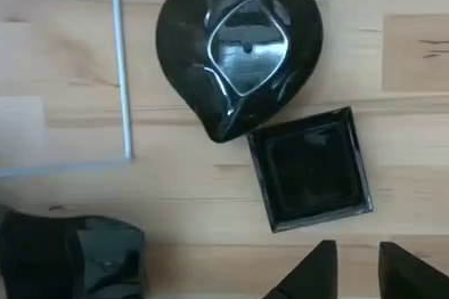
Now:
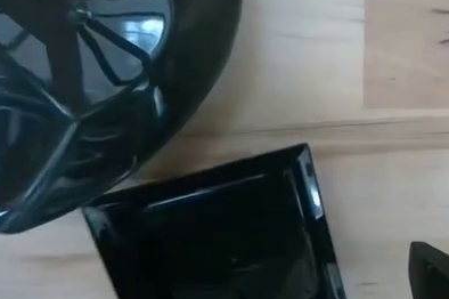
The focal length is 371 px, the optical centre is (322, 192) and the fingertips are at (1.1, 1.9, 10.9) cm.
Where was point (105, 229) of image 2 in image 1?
[255, 149]
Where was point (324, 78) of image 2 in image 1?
[361, 76]
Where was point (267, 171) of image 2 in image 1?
[329, 123]
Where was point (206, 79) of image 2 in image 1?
[304, 78]
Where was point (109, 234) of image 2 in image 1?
[255, 151]
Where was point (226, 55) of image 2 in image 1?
[314, 66]
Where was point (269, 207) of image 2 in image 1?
[331, 140]
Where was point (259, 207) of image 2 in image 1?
[326, 139]
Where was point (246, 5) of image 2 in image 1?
[325, 41]
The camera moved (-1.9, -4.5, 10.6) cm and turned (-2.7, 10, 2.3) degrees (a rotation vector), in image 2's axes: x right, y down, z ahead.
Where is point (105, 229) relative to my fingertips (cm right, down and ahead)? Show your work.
In image 1: (255, 149)
Lens distortion: small
Corrected for the turn = (255, 149) rotated by (2.7, -10, -2.3) degrees = (182, 133)
Shift in y = 133 - 229 = -96 px
Pixels from centre = 133 - 192 = -59 px
Depth = (focal length · move down - pixels from centre · move ahead) / shift = (371 · (-4.5) - (-59) · 10.6) / (-96) = (-1669.5 - (-625.4)) / (-96) = -1044.1 / (-96) = 10.9 cm
Right of the camera = (x - centre x) · depth / focal length = (105 - 322) · 10.9 / 371 = -6.4 cm
Down from the camera = (y - centre y) · depth / focal length = (229 - 192) · 10.9 / 371 = 1.1 cm
Offset = (right, down, depth) - fingertips = (-6.4, 1.1, 10.9) - (1.1, 1.9, 10.9) = (-7.5, -0.8, 0.0) cm
Between the fingers? no
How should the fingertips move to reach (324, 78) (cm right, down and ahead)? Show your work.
In image 1: (361, 76)
Lens distortion: small
Corrected for the turn = (361, 76) rotated by (2.7, -10, -2.3) degrees = (291, 57)
Shift in x = 291 - 324 = -33 px
Pixels from centre = 291 - 322 = -31 px
Depth = (focal length · move right - pixels from centre · move ahead) / shift = (371 · (-1.9) - (-31) · 10.6) / (-33) = (-704.9 - (-328.6)) / (-33) = -376.3 / (-33) = 11.4 cm
Right of the camera = (x - centre x) · depth / focal length = (324 - 322) · 11.4 / 371 = 0.1 cm
Down from the camera = (y - centre y) · depth / focal length = (78 - 192) · 11.4 / 371 = -3.5 cm
Offset = (right, down, depth) - fingertips = (0.1, -3.5, 11.4) - (1.1, 1.9, 10.9) = (-1.0, -5.4, 0.5) cm
Between the fingers? no
